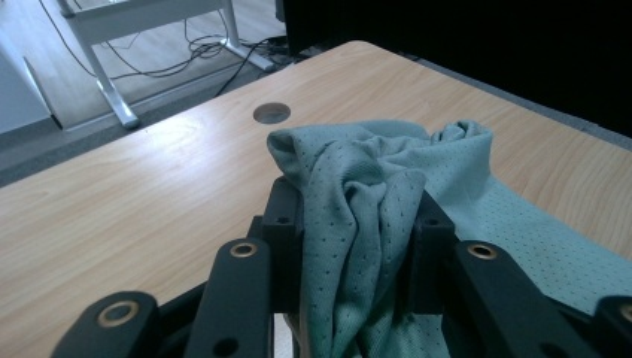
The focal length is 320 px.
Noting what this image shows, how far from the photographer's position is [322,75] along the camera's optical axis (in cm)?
48.7

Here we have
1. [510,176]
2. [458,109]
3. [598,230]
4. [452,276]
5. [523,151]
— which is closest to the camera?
[452,276]

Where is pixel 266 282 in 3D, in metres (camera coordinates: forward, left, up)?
(0.060, 0.009, -0.019)

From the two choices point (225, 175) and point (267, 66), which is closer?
point (225, 175)

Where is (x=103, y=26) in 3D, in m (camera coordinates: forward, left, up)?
(1.452, 0.962, 0.693)

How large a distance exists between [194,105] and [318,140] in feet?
5.487

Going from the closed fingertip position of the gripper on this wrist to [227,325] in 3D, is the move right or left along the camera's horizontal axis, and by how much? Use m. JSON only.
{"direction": "left", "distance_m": 0.024}

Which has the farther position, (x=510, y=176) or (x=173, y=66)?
(x=173, y=66)

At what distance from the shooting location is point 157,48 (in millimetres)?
2066

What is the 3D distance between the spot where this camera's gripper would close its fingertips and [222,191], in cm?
24.0

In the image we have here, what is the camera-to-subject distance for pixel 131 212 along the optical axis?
313mm

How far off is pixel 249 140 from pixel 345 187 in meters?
0.315

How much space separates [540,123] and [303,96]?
0.302m

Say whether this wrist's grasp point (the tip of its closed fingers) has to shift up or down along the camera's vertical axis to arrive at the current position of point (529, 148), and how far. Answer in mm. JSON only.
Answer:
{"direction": "up", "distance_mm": 42}

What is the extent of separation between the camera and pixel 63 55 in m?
2.014

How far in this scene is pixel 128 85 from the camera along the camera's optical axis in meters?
1.761

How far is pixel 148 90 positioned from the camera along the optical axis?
5.635 feet

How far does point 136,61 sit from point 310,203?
2269mm

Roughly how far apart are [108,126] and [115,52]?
30.14 inches

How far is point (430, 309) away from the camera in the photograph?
7.8cm

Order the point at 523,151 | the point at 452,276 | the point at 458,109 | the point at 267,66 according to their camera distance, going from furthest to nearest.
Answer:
the point at 267,66, the point at 458,109, the point at 523,151, the point at 452,276

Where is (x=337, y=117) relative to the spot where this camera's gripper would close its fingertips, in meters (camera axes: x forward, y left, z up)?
(0.299, -0.018, 0.087)

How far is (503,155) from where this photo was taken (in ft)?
1.167

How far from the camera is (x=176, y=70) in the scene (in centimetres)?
186.1

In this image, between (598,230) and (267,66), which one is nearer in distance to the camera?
(598,230)

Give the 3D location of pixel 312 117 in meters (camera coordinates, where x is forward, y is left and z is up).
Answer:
(0.414, 0.005, 0.079)

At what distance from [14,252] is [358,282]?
0.348 metres
